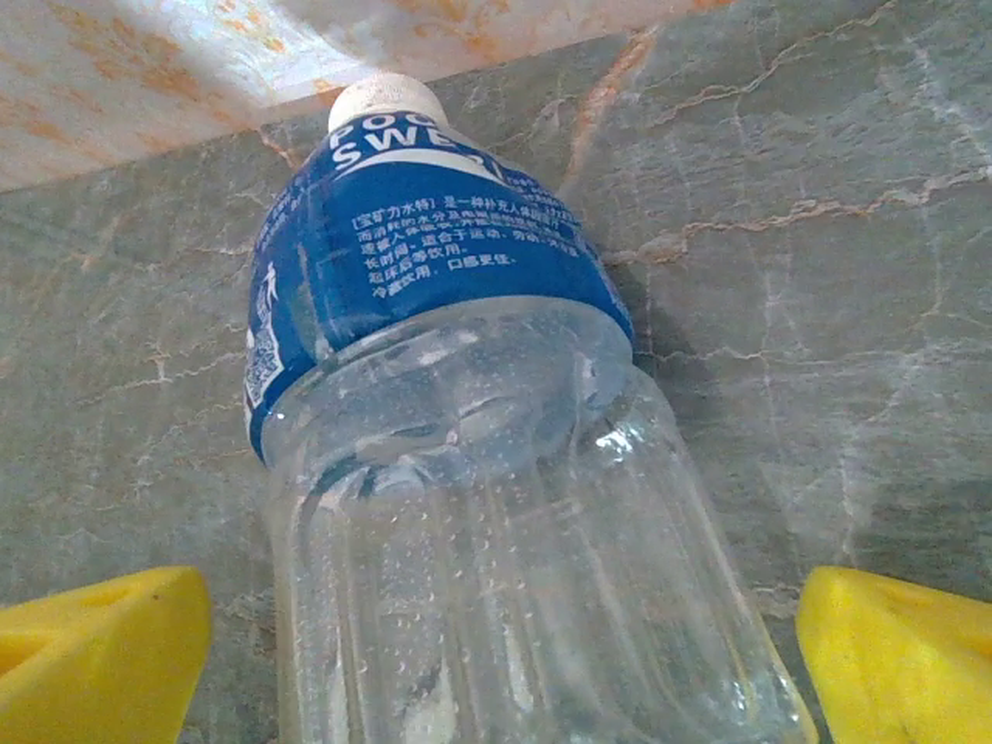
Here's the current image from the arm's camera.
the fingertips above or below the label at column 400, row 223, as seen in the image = below
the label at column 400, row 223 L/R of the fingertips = left
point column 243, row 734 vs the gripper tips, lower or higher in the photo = lower
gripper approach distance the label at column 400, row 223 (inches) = 0.8
